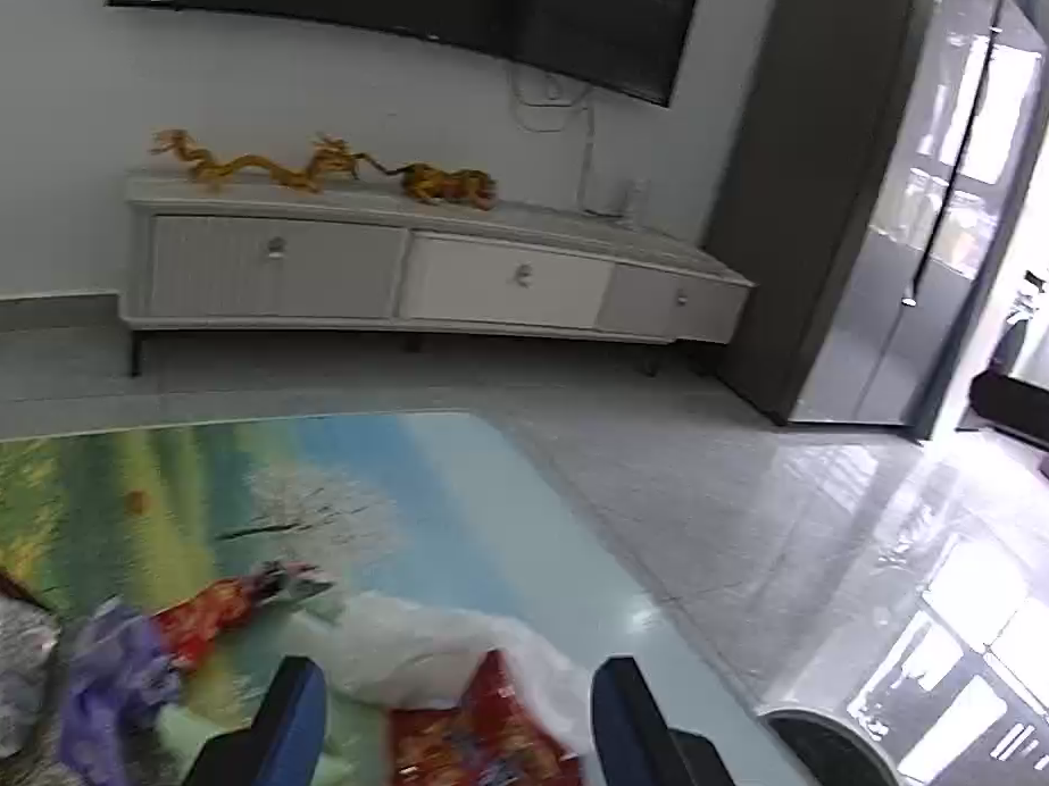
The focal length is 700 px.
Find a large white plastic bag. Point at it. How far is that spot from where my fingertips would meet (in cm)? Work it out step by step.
Where the fingertips would meet: pixel (459, 673), depth ≈ 13.1 cm
Large white plastic bag: pixel (384, 650), depth ≈ 31.4 cm
Forward = object depth - fingertip depth = 31.4 - 13.1 = 18.3 cm
Right of the fingertips ≈ -3.4 cm
Down from the fingertips ≈ 3.8 cm
Distance = √(forward² + right² + down²) = √(18.3² + (-3.4)² + 3.8²) = 19.0 cm
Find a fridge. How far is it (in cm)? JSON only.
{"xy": [889, 107], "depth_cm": 152.8}
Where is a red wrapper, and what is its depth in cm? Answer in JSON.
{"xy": [479, 753], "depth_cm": 27.9}
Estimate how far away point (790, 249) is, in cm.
196.0
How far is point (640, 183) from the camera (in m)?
2.015
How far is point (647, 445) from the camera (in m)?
1.753
